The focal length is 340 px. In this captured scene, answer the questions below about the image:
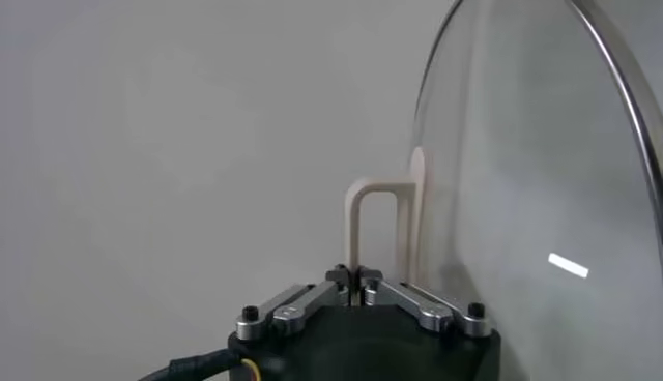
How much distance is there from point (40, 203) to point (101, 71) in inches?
8.42

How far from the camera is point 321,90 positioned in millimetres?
475

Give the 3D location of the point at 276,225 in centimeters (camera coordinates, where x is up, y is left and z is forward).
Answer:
(-4.2, 8.0, 49.3)

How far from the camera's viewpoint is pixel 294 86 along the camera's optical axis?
476 mm

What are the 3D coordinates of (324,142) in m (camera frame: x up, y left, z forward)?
(0.075, 0.010, 0.480)

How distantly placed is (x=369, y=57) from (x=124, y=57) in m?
0.346

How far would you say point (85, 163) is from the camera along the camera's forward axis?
49.5 centimetres

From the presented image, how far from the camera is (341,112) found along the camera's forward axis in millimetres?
476

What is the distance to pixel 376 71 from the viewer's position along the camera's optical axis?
0.471 m

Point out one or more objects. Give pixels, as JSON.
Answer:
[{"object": "lid handle", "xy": [381, 230]}]

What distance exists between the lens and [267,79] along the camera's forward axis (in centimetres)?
47.7

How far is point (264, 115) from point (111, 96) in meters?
0.224

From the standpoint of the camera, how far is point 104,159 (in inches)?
19.46

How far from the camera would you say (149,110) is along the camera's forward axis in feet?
1.595

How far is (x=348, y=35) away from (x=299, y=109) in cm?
12.0
